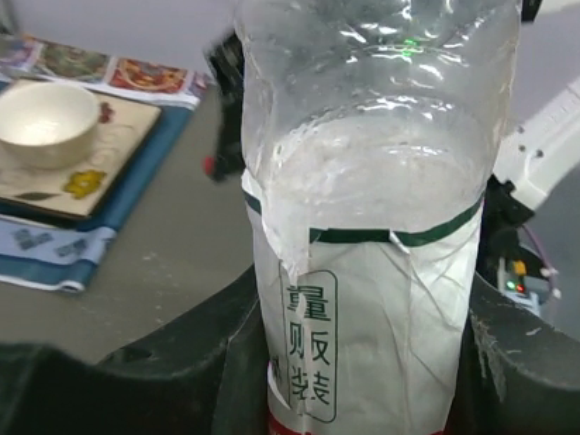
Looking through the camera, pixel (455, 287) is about 0.084 m away.
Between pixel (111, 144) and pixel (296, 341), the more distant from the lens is pixel (111, 144).
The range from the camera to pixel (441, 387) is 0.087 m.
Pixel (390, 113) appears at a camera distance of 0.077 m.
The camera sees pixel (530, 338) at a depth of 0.079 m.
